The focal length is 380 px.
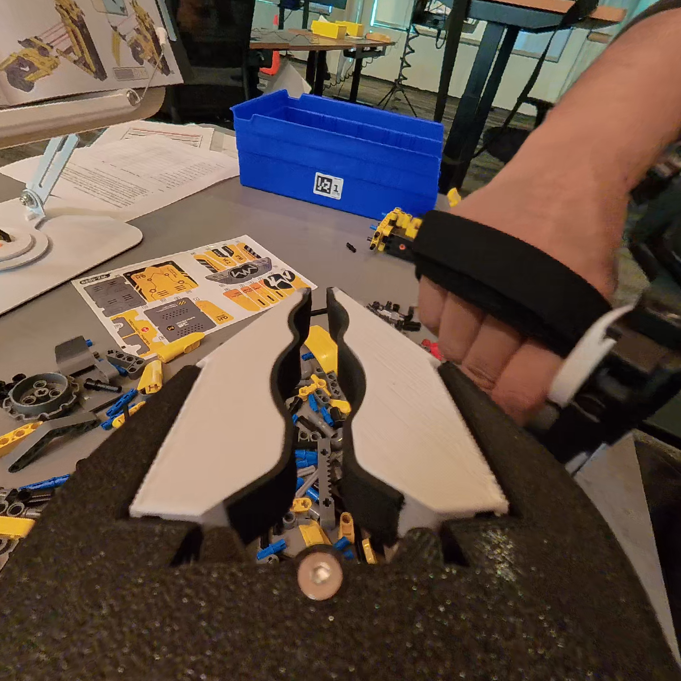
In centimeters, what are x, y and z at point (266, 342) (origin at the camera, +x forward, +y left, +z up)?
(10.3, 2.1, -0.1)

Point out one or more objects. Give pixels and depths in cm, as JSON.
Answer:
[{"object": "sticker sheet", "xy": [191, 293], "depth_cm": 35.6}, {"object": "blue bin", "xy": [340, 154], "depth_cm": 49.8}]

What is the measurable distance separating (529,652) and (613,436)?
113 millimetres

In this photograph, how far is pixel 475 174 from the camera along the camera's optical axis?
335.8cm

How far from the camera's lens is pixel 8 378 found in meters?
0.252

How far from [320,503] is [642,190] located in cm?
19.8

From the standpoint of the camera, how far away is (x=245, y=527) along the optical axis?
69 mm

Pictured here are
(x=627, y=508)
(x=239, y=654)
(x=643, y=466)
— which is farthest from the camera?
(x=643, y=466)

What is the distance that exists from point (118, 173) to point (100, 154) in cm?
7.9

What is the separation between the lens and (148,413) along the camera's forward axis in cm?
8.0

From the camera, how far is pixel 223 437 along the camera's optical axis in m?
0.076

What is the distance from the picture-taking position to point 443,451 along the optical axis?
0.076 metres

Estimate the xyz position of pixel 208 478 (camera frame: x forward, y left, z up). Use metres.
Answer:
(0.068, 0.024, -0.025)

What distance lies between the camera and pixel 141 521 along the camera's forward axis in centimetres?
6.2

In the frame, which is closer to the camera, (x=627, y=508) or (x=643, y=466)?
(x=627, y=508)

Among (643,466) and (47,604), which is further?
(643,466)

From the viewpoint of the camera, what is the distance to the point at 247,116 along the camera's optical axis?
0.539 metres

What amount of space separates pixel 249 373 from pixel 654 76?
257 millimetres
